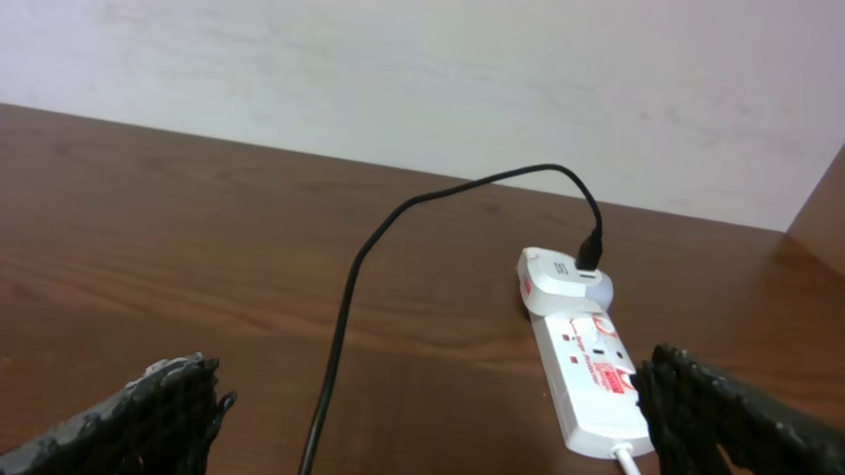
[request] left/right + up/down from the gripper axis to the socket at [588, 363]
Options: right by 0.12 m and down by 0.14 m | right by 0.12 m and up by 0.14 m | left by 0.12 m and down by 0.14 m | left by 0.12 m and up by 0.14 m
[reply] right by 0.12 m and down by 0.14 m
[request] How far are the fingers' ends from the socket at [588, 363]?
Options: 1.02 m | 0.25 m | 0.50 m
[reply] 0.25 m
